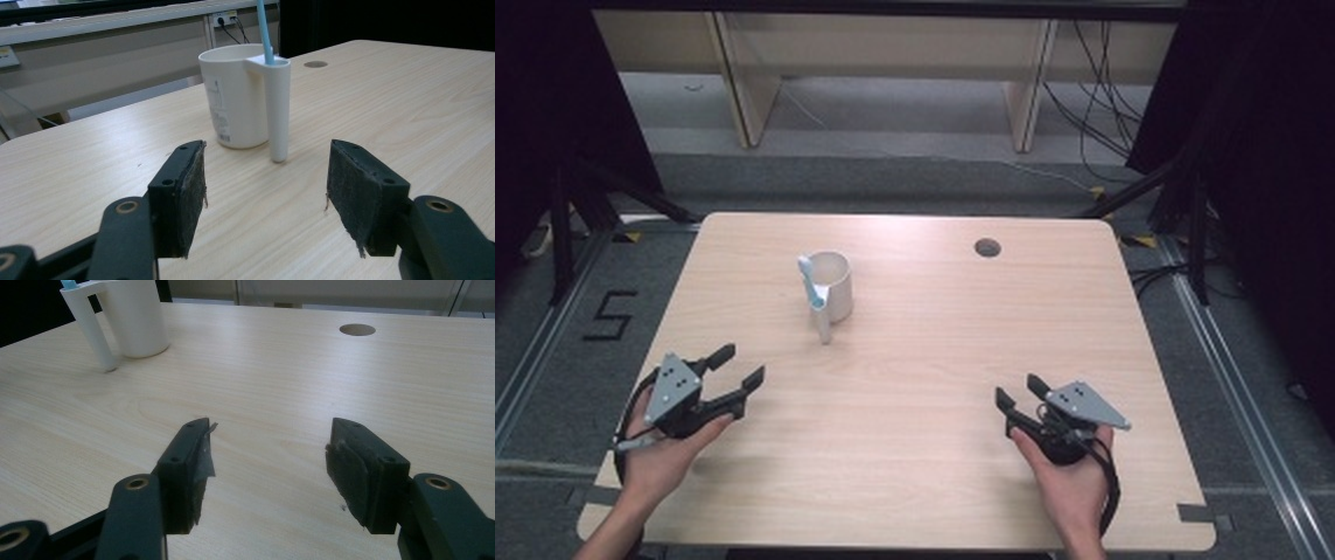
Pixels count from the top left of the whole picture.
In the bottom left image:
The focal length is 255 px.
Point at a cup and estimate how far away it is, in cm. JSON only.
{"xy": [135, 315], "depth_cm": 30.6}
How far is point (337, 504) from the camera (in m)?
0.161
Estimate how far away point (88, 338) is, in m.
0.293
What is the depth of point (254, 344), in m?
0.360
